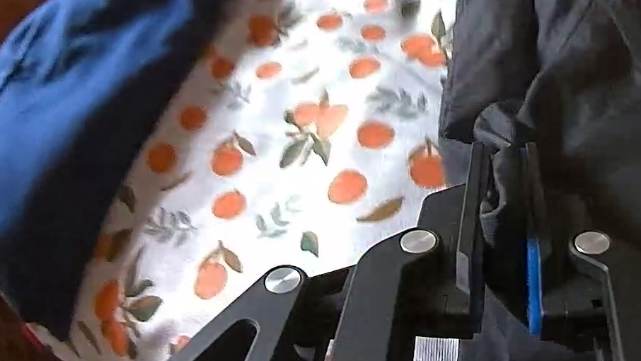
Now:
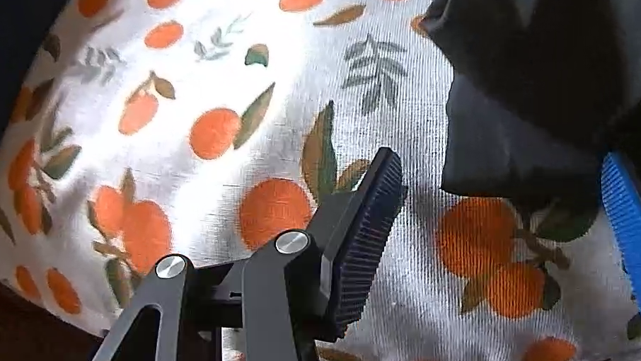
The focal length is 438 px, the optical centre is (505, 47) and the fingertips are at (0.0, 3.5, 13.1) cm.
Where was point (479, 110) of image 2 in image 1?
[484, 317]
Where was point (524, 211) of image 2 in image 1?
out of view
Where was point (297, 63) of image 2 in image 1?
[343, 257]
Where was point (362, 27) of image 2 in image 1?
[400, 222]
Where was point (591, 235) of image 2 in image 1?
out of view
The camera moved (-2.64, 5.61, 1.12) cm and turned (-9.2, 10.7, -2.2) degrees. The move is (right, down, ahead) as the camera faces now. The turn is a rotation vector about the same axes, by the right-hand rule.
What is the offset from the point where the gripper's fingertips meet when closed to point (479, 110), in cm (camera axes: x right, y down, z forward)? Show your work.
Match in image 1: (484, 317)
Lens distortion: too large to triangulate
Depth: about 12.4 cm
Right of the camera = (x - centre x) * depth / focal length = (479 - 505) * 12.4 / 438 = -0.7 cm
Down from the camera = (y - centre y) * depth / focal length = (110 - 47) * 12.4 / 438 = 1.8 cm
From the fingertips = (right, down, depth) - fingertips = (-0.7, 1.8, 12.4) - (0.0, 3.5, 13.1) = (-0.7, -1.7, -0.7) cm
Between the fingers? maybe
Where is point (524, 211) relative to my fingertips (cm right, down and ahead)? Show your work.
Match in image 1: out of view, so can't triangulate
Depth: about 13.4 cm
Right of the camera: about 0.6 cm
Down from the camera: about 5.3 cm
From the fingertips = (right, down, depth) - fingertips = (0.6, 5.3, 13.4) - (0.0, 3.5, 13.1) = (0.6, 1.8, 0.3) cm
Between the fingers? no
